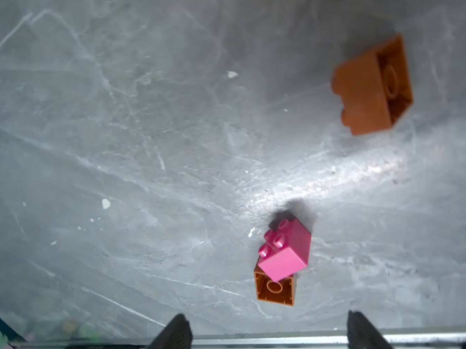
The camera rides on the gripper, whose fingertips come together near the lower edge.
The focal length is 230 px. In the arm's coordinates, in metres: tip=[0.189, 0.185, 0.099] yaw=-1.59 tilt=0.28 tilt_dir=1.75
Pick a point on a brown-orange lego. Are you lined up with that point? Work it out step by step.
Brown-orange lego: pixel (372, 79)
Going straight down, the gripper lands at: (301, 204)
Error right in the image ≈ 0.026 m
Error up in the image ≈ 0.083 m
Image right, in the arm's axes = (cos(yaw), sin(yaw)) = (cos(-1.59), sin(-1.59)) = (-0.019, -1.000)
Image up, in the arm's axes = (-sin(yaw), cos(yaw)) = (1.000, -0.019)
Move = error right · image right + error up · image up = 0.026 · (-0.019, -1.000) + 0.083 · (1.000, -0.019) = (0.083, -0.028) m
Goal = tip + move = (0.189, 0.185) + (0.083, -0.028) = (0.272, 0.157) m
Distance to move = √(0.083² + (-0.028)²) = 0.088 m
Lined up (within 0.02 m)? 0.088 ≥ 0.02, so no
